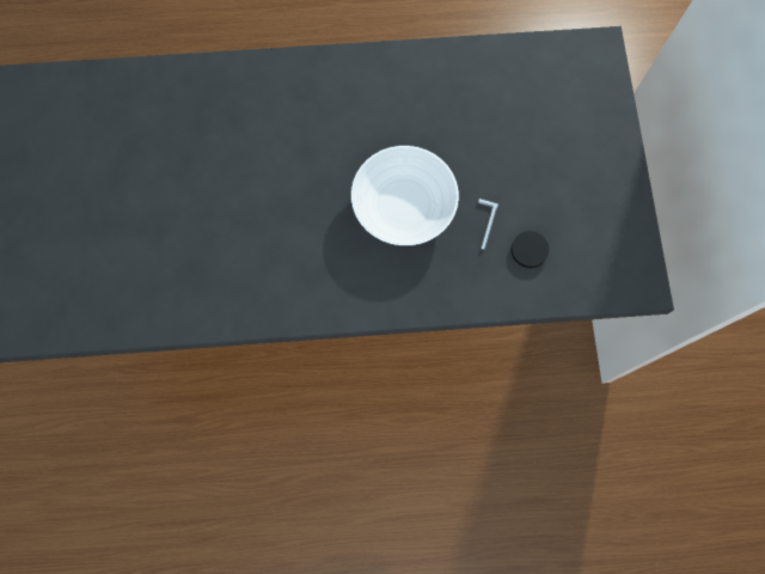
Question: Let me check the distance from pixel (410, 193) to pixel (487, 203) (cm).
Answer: 12.3 cm

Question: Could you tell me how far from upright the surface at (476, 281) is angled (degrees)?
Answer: 90 degrees

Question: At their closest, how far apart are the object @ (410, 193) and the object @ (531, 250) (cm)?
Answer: 10.5 cm

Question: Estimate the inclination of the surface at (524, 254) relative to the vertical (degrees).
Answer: 89 degrees

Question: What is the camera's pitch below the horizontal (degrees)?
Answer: 74 degrees

